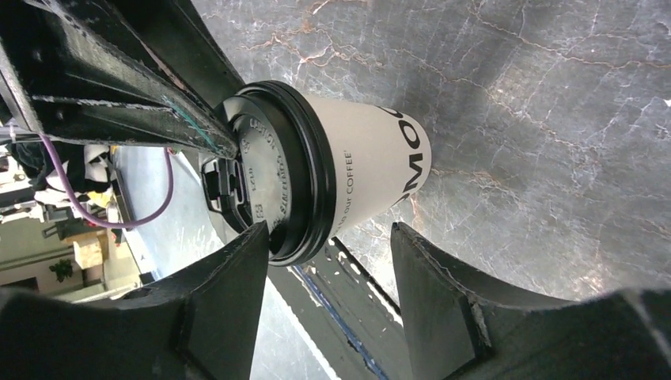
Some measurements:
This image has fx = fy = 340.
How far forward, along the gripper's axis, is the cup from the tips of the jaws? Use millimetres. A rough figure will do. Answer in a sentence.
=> Ignoring sideways offset, the cup is ahead of the fingertips along the gripper's axis by 13mm.
